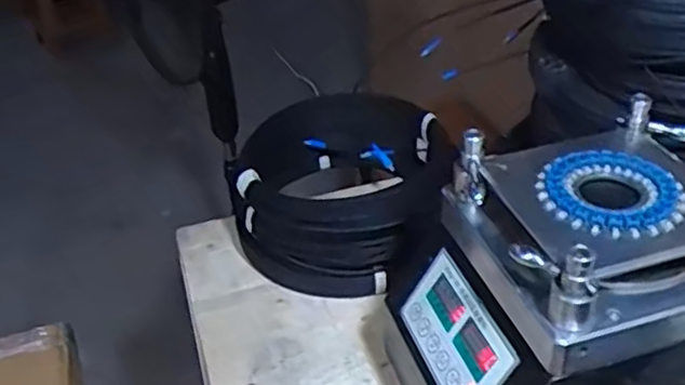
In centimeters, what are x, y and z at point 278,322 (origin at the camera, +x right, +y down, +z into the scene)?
(-8.1, 16.4, 88.8)

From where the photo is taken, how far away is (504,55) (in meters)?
1.46

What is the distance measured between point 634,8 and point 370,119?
432 mm

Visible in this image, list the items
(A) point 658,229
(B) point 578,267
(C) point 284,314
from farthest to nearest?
1. (C) point 284,314
2. (A) point 658,229
3. (B) point 578,267

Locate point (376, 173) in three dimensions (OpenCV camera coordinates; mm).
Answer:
(55, -31, 1141)

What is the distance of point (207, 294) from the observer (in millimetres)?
920

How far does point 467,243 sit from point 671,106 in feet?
1.07

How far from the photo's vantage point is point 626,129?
0.69m

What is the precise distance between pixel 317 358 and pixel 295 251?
0.442 ft

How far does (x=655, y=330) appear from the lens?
0.54 m

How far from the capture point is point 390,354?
82.1cm

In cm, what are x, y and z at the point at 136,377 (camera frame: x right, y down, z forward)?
(-49.7, 44.7, 170.1)

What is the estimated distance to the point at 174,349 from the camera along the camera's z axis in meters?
1.66

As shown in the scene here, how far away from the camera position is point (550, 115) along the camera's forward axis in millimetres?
975

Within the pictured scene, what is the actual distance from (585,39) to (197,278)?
58.9cm

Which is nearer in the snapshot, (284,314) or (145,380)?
(284,314)

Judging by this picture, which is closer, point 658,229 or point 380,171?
point 658,229

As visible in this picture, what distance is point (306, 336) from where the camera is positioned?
0.85 metres

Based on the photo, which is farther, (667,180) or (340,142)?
(340,142)

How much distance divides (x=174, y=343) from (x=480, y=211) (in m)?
1.20

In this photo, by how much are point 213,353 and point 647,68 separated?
614 mm

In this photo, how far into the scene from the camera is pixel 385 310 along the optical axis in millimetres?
871

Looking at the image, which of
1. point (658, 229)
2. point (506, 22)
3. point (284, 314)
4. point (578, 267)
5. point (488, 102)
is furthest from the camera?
point (488, 102)
